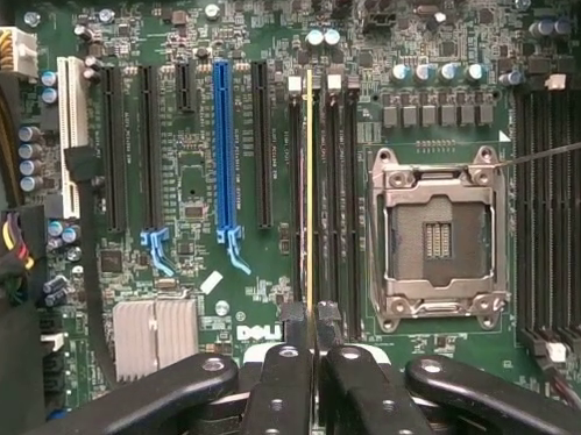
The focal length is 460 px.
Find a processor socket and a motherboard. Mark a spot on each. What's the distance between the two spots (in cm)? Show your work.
Processor socket: at (438, 216), depth ~ 25.1 cm
Motherboard: at (273, 108), depth ~ 25.2 cm
Gap across the image ~ 10.8 cm
Depth gap = 25.2 - 25.1 = 0.1 cm
Straight-line distance = sqrt(gap across the image**2 + depth gap**2) = sqrt(10.8**2 + 0.1**2) = 10.8 cm
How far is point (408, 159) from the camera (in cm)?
25.2
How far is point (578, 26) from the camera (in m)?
0.250
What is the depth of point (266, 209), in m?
0.249
